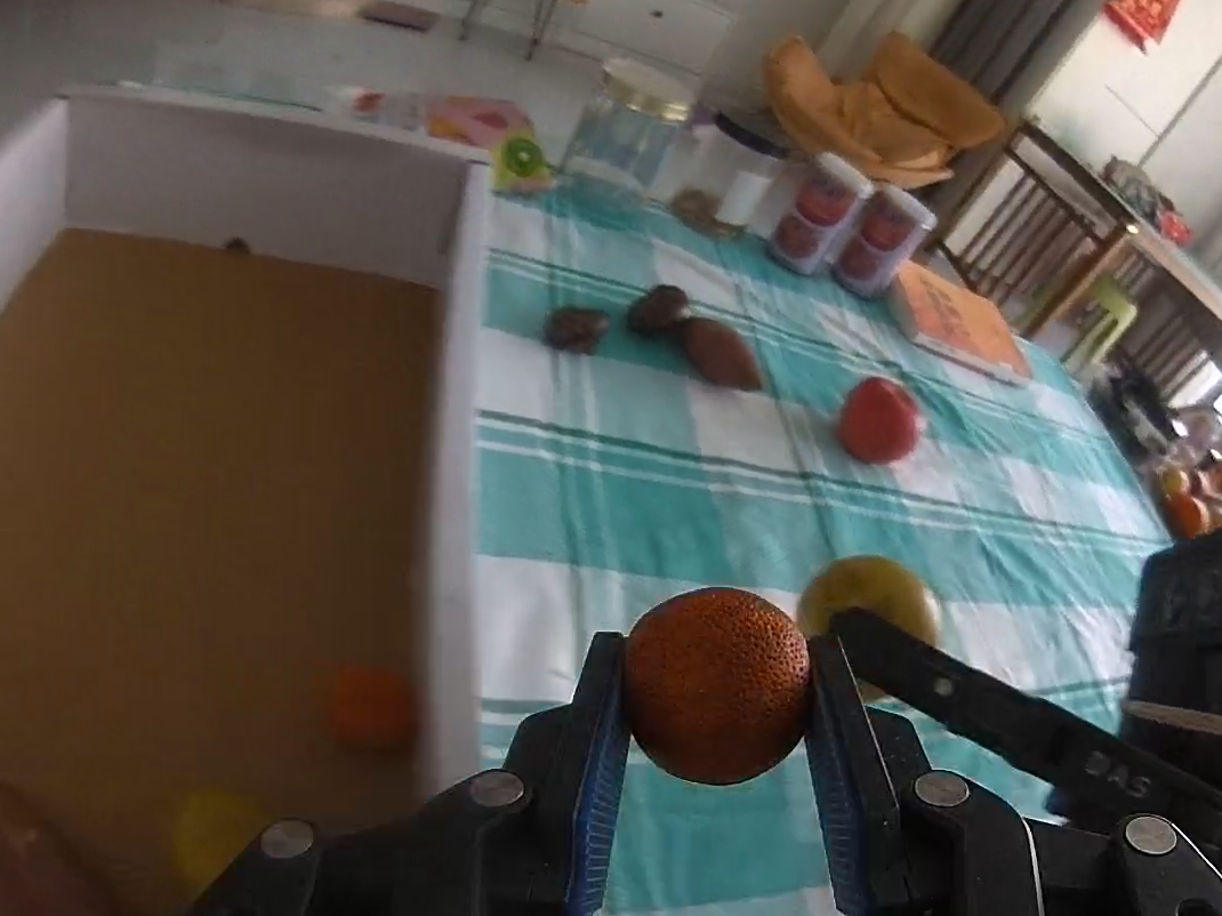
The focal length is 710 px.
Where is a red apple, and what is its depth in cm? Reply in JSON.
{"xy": [881, 420], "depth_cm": 52.3}
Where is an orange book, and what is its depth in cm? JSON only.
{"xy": [945, 316], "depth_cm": 78.2}
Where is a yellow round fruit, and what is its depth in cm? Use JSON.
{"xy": [215, 822], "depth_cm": 19.1}
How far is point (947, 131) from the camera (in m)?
2.227
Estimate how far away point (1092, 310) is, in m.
2.277
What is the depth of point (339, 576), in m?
0.285
